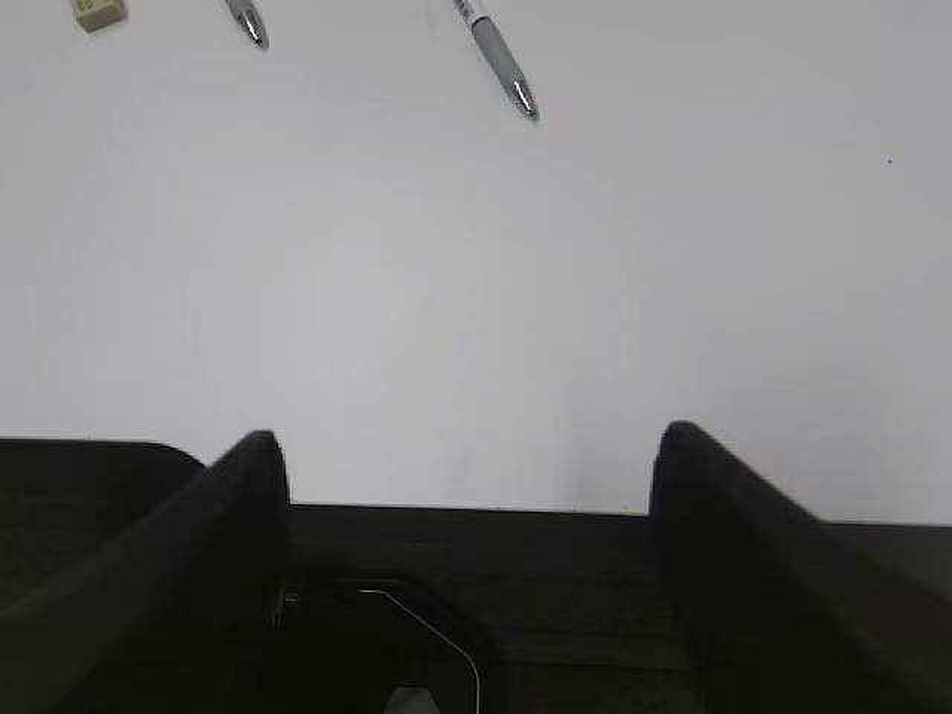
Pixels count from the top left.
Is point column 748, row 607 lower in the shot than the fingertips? yes
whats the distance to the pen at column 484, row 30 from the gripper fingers 11 in
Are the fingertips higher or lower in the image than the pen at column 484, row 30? lower
